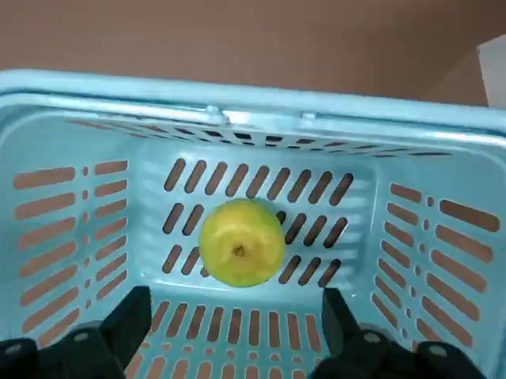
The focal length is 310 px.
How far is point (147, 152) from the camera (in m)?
0.312
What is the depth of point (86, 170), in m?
0.237
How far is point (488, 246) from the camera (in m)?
0.182
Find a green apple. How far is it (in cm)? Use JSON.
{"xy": [240, 242], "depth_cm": 26.7}
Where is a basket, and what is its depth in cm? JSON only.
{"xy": [443, 253], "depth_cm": 22.0}
